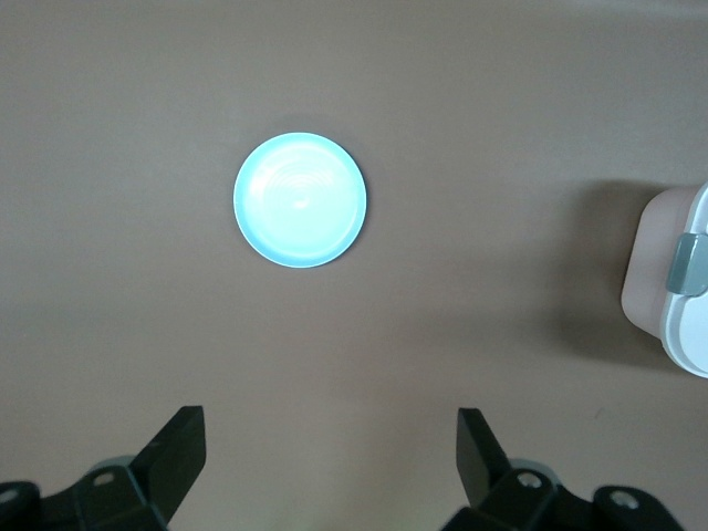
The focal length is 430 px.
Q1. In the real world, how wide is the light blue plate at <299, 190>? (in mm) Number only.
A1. 183

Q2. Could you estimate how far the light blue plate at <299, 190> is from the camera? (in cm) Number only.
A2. 59.7

